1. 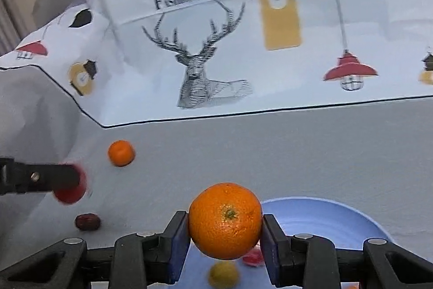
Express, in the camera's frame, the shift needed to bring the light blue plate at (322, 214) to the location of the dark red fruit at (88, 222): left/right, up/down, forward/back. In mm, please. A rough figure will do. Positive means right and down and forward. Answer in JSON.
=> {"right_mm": -248, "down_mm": 28, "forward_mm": 72}
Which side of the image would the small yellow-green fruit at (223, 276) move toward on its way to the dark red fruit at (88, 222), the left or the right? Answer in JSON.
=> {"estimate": "left"}
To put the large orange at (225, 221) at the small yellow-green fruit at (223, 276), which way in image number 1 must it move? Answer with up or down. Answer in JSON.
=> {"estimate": "down"}
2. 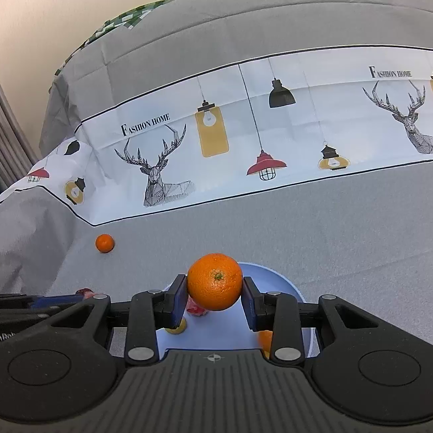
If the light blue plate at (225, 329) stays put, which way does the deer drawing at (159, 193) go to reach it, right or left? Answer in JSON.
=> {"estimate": "right"}
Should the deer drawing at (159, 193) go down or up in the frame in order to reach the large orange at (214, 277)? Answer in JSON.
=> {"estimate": "down"}
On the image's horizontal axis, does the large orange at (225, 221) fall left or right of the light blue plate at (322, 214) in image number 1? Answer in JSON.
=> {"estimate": "left"}
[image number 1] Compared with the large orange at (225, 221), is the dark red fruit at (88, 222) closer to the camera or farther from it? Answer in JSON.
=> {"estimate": "farther"}
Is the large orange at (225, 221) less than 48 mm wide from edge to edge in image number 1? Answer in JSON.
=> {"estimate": true}
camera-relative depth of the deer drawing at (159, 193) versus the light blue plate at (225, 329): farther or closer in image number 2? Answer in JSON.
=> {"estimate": "farther"}
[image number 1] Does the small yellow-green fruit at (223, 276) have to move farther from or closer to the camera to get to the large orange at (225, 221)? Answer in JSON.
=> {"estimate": "closer"}
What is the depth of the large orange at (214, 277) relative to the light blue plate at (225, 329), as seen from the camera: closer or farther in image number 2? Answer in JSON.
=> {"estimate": "closer"}
